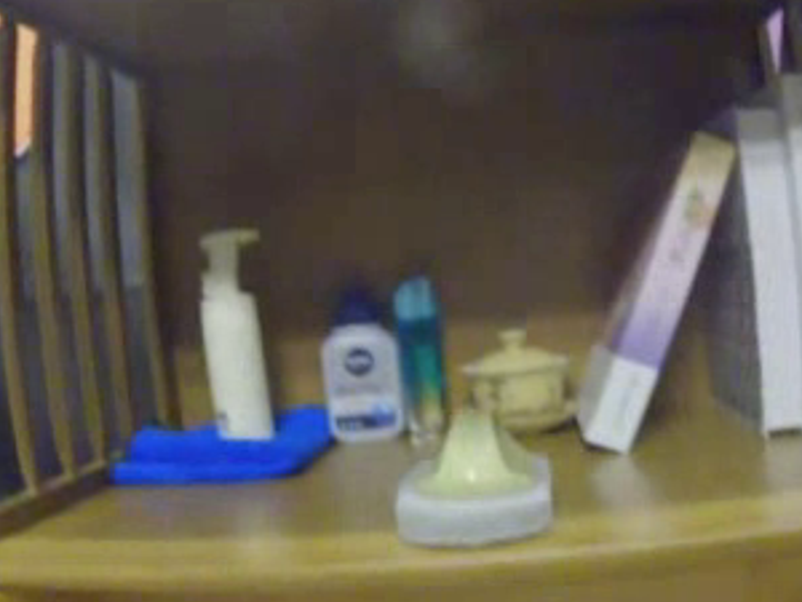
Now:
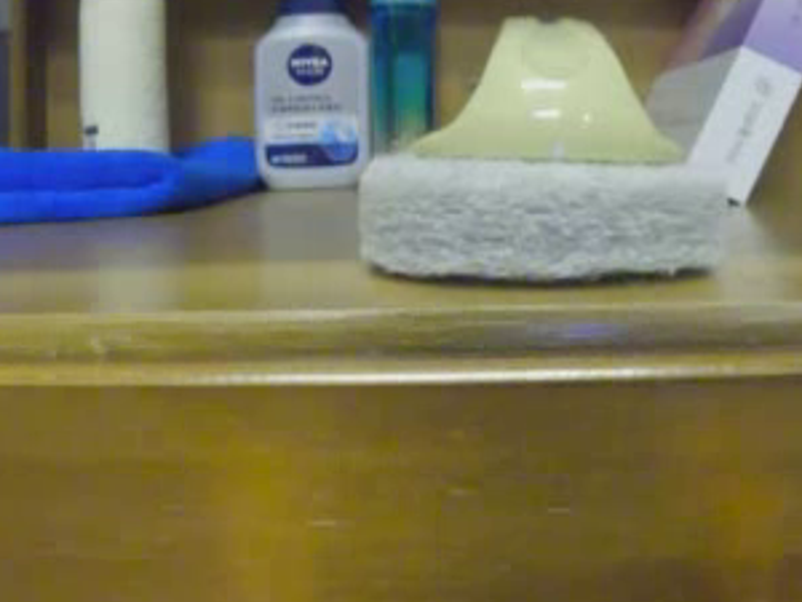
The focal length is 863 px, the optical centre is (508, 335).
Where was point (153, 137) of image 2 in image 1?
[263, 424]
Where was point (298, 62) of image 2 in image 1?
[351, 360]
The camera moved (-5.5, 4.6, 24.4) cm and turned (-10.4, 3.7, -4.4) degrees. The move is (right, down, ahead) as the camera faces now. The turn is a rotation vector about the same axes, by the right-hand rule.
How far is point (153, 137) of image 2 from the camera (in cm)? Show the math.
Same point in image 1: (263, 424)
Lens distortion: too large to triangulate
Depth ≈ 38.6 cm
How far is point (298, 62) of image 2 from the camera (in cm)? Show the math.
Same point in image 1: (351, 360)
Lens distortion: too large to triangulate
Depth ≈ 40.9 cm
